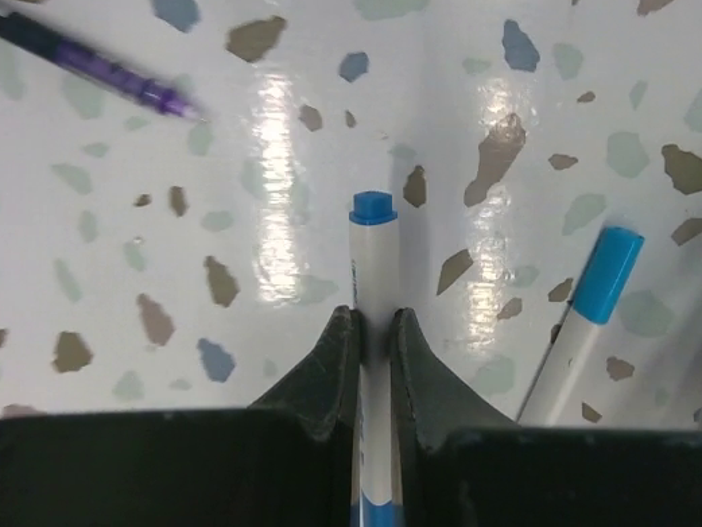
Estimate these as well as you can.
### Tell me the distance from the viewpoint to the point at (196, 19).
about 161 mm

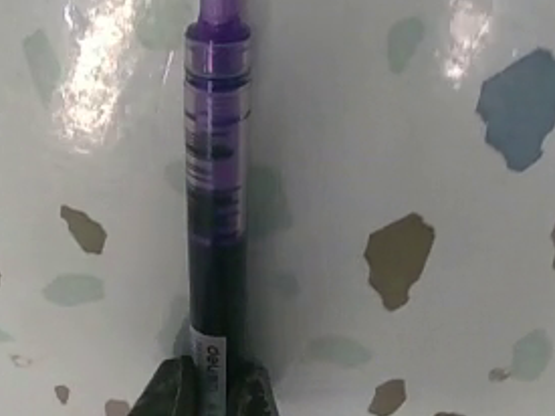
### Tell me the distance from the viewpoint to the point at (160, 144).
about 126 mm

